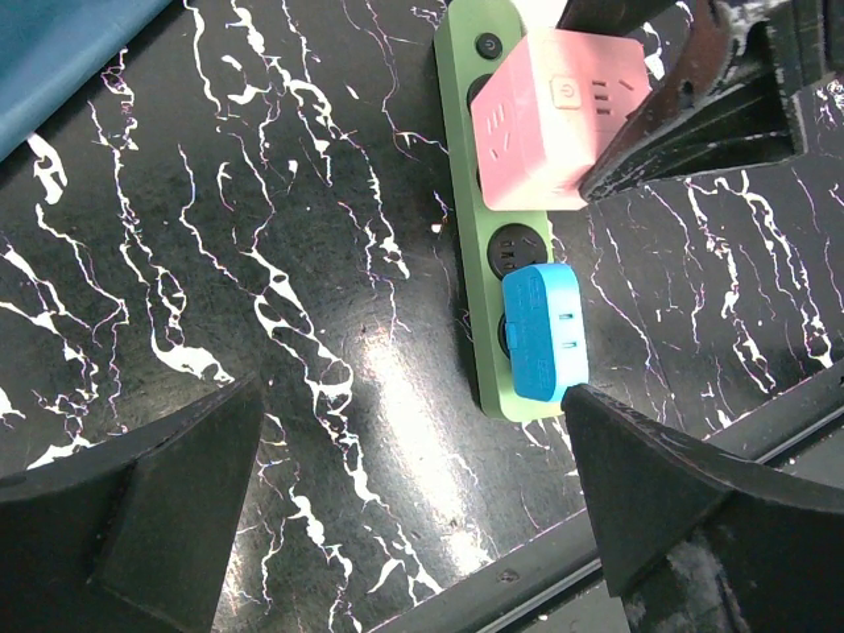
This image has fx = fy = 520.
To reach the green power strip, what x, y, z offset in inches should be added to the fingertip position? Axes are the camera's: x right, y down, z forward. (0.9, -6.5, 5.7)
